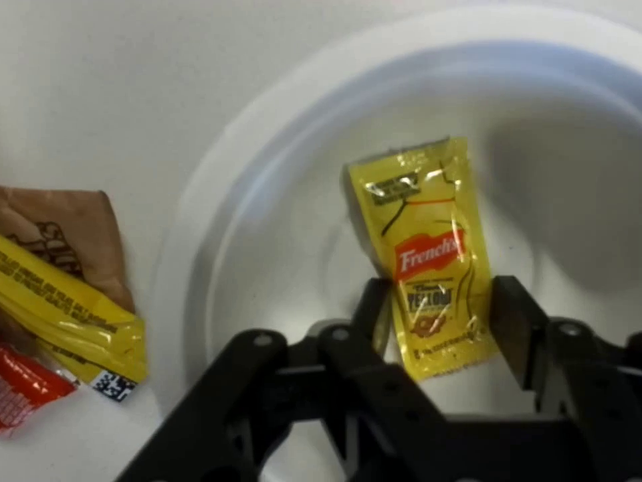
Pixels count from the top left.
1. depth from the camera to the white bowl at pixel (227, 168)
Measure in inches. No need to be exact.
6 inches or so.
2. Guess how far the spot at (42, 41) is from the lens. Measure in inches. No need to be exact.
Depth: 6 inches.
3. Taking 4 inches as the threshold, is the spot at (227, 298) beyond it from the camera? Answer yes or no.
yes
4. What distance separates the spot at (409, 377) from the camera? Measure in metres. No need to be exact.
0.10 metres.
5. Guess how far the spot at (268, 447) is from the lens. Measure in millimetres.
Roughly 99 millimetres from the viewpoint.
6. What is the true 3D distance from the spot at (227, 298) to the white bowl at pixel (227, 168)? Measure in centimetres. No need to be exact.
roughly 4 centimetres
